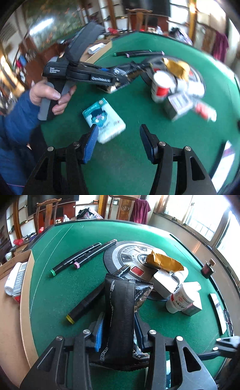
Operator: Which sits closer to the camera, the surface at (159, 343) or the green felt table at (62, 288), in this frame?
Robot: surface at (159, 343)
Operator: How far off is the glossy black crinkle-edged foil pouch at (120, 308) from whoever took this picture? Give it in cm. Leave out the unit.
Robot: 9.3
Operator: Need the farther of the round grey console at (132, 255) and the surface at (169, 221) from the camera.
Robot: surface at (169, 221)
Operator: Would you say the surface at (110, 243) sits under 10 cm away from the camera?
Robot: no
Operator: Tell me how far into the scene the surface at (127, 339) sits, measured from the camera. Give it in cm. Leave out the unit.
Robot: 7.5
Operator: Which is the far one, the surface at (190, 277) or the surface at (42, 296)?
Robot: surface at (190, 277)
